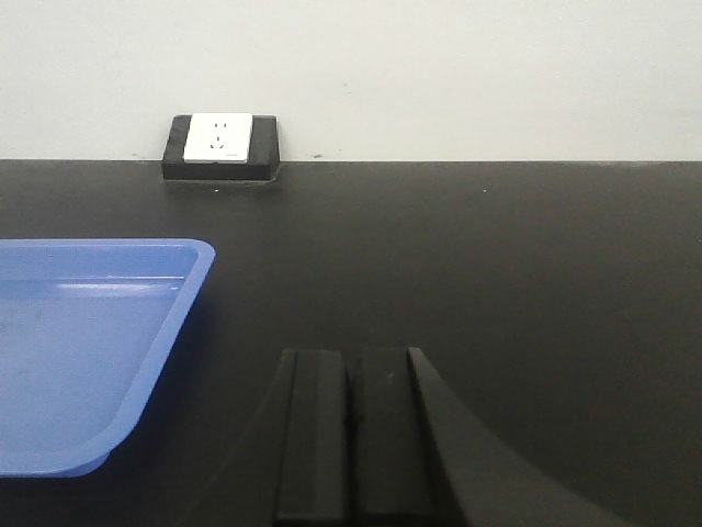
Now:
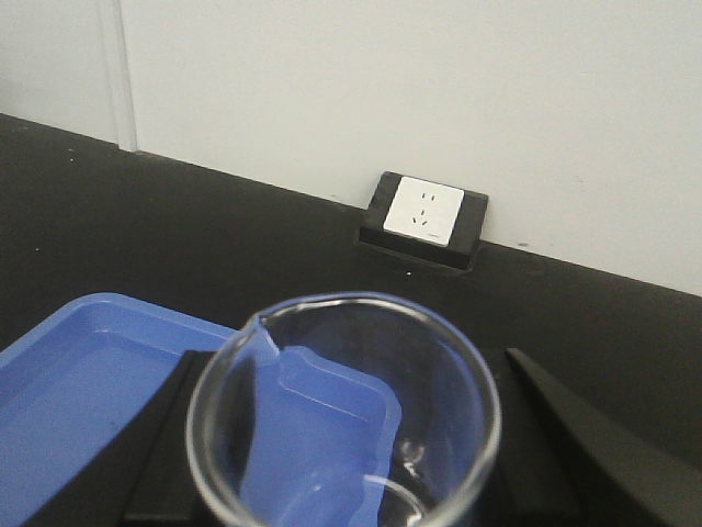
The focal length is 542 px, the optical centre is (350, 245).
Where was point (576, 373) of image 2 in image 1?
[369, 219]
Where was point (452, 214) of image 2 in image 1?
[246, 134]
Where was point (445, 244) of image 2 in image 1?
[245, 159]
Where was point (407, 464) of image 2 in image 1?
out of view
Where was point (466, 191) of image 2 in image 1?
[254, 115]
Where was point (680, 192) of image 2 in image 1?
[422, 74]
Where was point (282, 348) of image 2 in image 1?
out of view
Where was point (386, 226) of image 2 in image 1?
[186, 157]
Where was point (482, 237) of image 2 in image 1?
[282, 159]
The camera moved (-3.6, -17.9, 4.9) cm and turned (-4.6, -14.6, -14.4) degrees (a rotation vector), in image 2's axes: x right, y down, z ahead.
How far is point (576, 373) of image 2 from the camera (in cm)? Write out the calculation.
Same point in image 1: (369, 219)
Lens distortion: small
With the camera's turn undone = (369, 219) rotated by (4.6, 14.6, 14.4) degrees = (523, 197)
Shift in y = 197 - 373 = -176 px
Pixels from centre = 197 - 245 = -48 px
Depth = (focal length * move down - pixels from centre * move ahead) / shift = (542 * (-17.9) - (-48) * 4.9) / (-176) = (-9701.8 - (-235.2)) / (-176) = -9466.6 / (-176) = 53.8 cm
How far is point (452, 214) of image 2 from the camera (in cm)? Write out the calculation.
Same point in image 1: (246, 134)
Lens distortion: small
With the camera's turn undone = (246, 134) rotated by (4.6, 14.6, 14.4) degrees = (420, 84)
Shift in y = 84 - 214 = -130 px
Pixels from centre = 84 - 245 = -161 px
Depth = (focal length * move down - pixels from centre * move ahead) / shift = (542 * (-17.9) - (-161) * 4.9) / (-130) = (-9701.8 - (-788.9)) / (-130) = -8912.9 / (-130) = 68.6 cm
